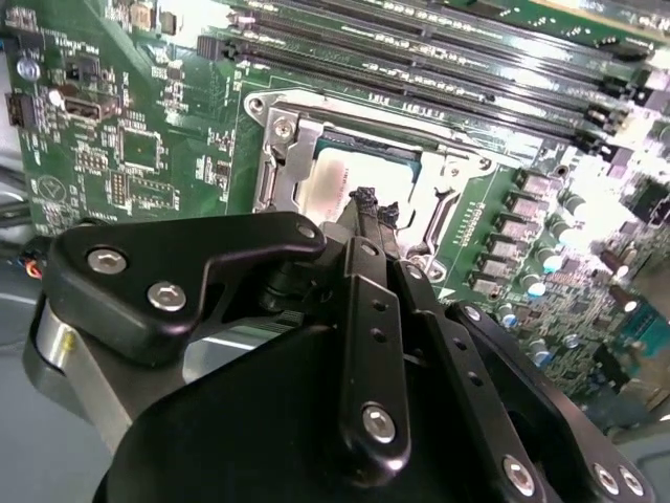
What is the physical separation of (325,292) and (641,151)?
144 mm

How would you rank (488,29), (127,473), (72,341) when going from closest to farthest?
1. (127,473)
2. (72,341)
3. (488,29)

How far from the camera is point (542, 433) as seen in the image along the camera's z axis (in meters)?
0.090

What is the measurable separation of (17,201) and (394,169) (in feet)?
0.600

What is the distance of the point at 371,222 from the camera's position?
0.142 metres

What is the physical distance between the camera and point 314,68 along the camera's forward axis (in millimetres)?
151

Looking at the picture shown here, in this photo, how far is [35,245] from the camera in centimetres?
18.8

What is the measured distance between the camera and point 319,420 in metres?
0.067

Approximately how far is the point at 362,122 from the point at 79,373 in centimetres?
12.6

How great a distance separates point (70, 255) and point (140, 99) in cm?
11.4

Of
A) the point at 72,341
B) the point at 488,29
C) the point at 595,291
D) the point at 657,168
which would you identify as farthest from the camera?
the point at 595,291

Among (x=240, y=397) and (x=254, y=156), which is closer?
(x=240, y=397)

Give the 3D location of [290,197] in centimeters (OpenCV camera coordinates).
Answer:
(-1.8, -2.1, 17.2)

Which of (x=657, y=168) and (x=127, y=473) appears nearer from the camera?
(x=127, y=473)

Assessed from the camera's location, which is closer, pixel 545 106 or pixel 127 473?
pixel 127 473

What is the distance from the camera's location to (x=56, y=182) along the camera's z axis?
0.182 metres

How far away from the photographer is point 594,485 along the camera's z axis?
0.241 feet

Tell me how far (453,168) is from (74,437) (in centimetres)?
18.1

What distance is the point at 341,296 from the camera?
9.5cm

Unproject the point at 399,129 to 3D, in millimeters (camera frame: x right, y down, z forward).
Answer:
(26, -46, 161)

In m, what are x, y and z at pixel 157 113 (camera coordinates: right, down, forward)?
(-0.070, -0.054, 0.164)

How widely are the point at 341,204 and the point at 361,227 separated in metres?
0.038

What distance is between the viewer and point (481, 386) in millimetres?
82
